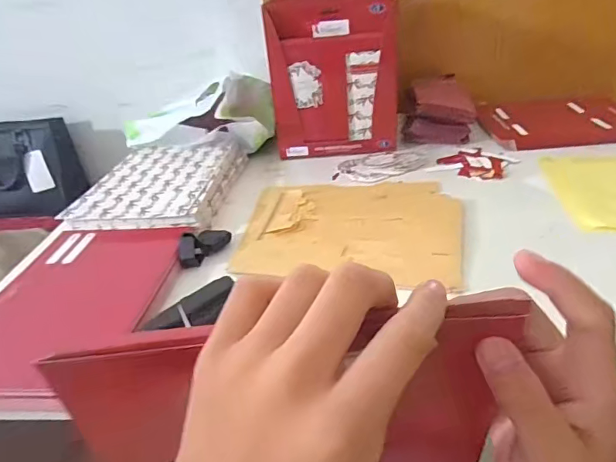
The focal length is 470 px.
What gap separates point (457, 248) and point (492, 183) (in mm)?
185

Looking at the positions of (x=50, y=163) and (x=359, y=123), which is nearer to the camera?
(x=359, y=123)

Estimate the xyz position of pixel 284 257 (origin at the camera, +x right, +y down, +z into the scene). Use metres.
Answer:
(-0.027, 0.031, 0.544)

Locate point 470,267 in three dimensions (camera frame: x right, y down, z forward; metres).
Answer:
(0.175, 0.040, 0.503)

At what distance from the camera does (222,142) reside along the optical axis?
0.810 m

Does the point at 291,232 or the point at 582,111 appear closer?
the point at 291,232

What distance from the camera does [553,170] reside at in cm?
69.3

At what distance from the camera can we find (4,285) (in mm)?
541

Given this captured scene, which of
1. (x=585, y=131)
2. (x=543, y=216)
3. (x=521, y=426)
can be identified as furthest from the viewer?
(x=585, y=131)

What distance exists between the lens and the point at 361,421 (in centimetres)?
14.1

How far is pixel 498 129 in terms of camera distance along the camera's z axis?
0.827 meters

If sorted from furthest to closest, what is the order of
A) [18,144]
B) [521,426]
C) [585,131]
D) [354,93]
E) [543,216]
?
[18,144] → [585,131] → [354,93] → [543,216] → [521,426]

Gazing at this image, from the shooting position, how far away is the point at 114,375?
221mm

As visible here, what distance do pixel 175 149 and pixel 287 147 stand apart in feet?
0.634

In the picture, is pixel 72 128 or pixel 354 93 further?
pixel 72 128

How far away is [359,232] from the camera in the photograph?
57.0 cm

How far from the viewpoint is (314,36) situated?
73.1cm

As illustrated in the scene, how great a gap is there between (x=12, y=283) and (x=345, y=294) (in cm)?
51.3

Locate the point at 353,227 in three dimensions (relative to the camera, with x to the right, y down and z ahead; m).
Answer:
(0.056, -0.004, 0.581)

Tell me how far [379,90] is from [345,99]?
2.17 inches

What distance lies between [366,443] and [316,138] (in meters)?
0.696

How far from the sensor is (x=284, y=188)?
711mm

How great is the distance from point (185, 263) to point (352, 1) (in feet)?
1.526
